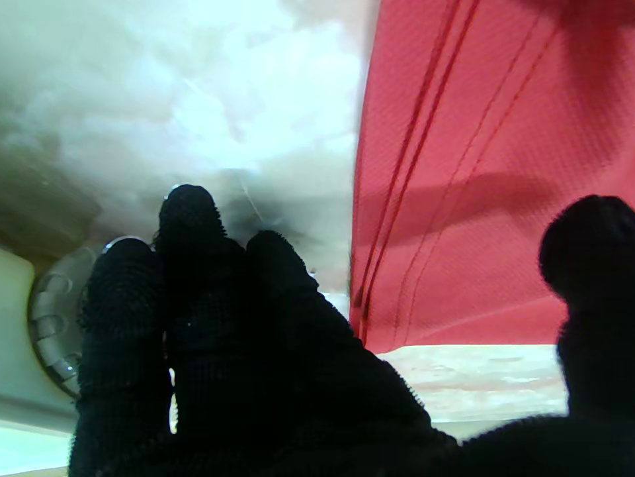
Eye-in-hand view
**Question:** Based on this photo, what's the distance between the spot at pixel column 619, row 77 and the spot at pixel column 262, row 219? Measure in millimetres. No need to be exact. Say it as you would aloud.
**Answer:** one hundred nine millimetres

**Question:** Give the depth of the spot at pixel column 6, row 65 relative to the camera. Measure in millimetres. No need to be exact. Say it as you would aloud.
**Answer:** eighty-two millimetres

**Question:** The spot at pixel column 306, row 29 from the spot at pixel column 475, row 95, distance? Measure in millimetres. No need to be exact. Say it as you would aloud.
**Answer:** forty-eight millimetres

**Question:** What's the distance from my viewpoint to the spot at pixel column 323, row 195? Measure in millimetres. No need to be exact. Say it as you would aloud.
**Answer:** one hundred twenty-two millimetres

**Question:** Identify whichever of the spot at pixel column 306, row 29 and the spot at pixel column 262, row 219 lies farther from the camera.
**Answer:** the spot at pixel column 262, row 219

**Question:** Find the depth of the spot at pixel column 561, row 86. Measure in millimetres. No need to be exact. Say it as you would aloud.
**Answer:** ninety-seven millimetres

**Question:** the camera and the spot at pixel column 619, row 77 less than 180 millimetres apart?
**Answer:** yes

